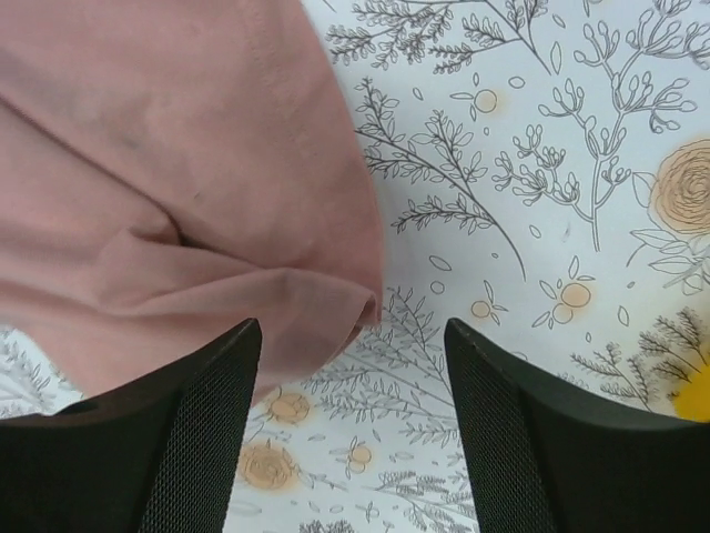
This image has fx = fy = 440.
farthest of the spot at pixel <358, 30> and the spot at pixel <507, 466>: the spot at pixel <358, 30>
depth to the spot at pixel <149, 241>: 185 mm
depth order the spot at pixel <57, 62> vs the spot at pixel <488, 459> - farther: the spot at pixel <57, 62>
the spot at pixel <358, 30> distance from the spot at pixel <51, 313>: 180 mm
